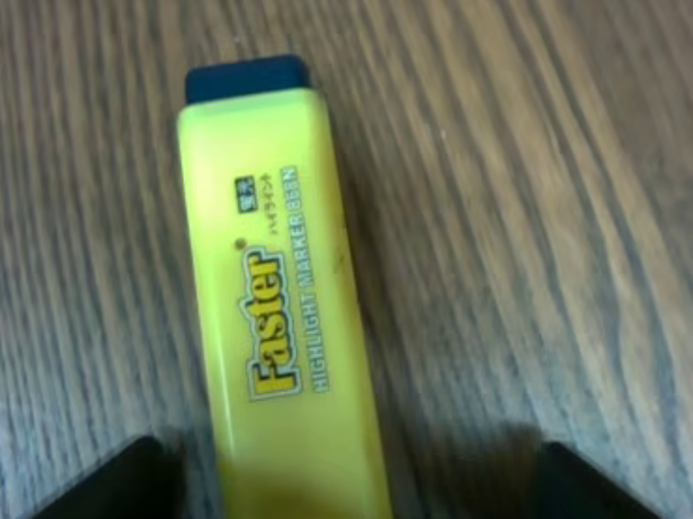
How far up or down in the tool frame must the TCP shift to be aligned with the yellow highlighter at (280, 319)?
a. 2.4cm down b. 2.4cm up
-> b
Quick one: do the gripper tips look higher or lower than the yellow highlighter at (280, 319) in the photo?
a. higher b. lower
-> b
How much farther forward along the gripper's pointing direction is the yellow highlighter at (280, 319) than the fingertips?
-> 0.6cm.
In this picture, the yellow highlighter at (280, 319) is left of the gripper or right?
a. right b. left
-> b
